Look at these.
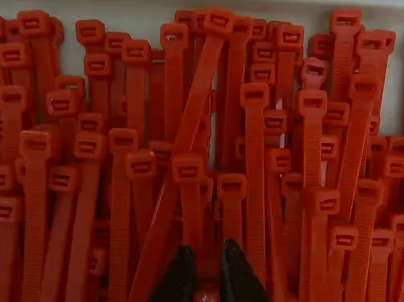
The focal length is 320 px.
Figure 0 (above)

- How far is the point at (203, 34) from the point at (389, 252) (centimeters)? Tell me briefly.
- About 9.6 cm.
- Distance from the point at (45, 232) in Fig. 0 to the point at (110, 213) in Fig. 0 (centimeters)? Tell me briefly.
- My estimate is 2.1 cm.
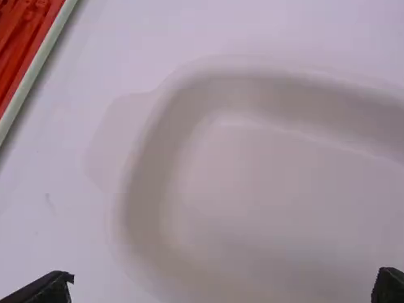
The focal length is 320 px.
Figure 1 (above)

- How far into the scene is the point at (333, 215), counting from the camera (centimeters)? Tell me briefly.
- Roughly 18.6 cm from the viewpoint.
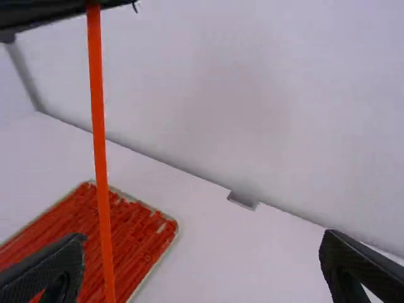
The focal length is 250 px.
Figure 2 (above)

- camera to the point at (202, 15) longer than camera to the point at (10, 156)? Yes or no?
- No
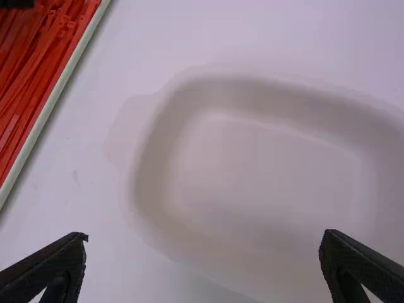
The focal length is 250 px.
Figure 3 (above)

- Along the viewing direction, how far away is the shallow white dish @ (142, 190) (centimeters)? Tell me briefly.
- Close to 18.3 cm.
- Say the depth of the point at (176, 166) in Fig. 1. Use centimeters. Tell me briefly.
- Maybe 21.2 cm.
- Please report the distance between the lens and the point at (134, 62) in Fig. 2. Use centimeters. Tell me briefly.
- It's roughly 53.1 cm from the lens.
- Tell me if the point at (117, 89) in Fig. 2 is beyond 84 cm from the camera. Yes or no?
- No
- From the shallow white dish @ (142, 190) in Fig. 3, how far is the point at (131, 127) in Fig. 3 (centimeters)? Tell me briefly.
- Approximately 4.8 cm.
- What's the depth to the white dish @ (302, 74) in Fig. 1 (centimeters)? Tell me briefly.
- Around 18.6 cm.
